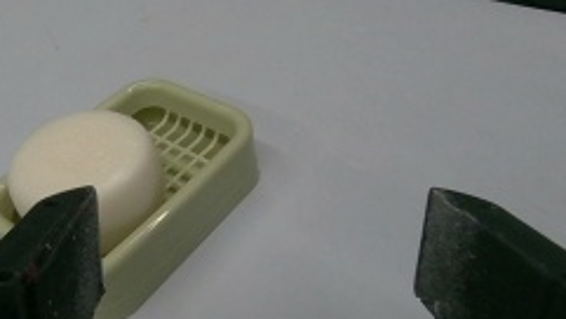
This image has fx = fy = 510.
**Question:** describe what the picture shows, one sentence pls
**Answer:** A rounded off-white bar of soap sits in a pale green slotted dish on a light surface, with two dark gripper fingers at the bottom edges.

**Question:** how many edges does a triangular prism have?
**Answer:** nine edges

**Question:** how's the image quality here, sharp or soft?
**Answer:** a bit soft and grainy

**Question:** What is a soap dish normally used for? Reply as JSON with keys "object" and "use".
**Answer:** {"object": "soap dish", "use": "holding a bar of soap and letting it drain"}

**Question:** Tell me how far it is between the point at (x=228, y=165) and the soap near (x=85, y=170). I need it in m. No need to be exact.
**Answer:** From the point at (x=228, y=165) to the soap near (x=85, y=170) it is 0.07 m.

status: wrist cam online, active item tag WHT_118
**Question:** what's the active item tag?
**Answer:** The active item tag is WHT_118.

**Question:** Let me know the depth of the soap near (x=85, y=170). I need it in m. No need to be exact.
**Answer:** Along the camera's viewing axis, the soap near (x=85, y=170) is 0.20 m out.

